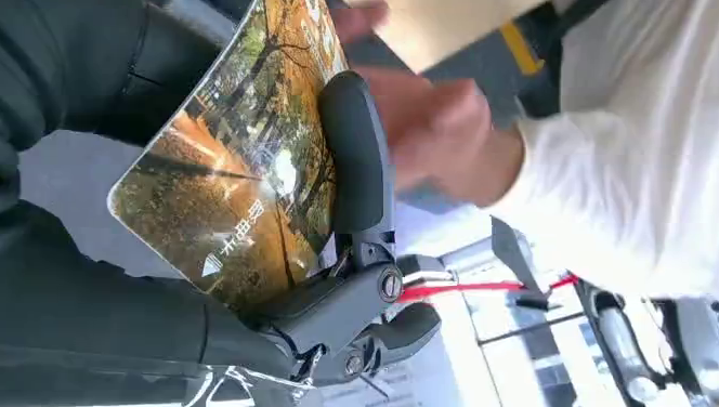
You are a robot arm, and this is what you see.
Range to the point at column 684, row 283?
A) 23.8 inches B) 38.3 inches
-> A) 23.8 inches
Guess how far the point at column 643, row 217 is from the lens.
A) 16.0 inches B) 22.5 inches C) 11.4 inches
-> B) 22.5 inches
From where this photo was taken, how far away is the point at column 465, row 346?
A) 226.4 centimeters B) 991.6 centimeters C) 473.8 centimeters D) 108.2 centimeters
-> C) 473.8 centimeters
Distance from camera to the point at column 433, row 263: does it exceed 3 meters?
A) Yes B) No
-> A) Yes
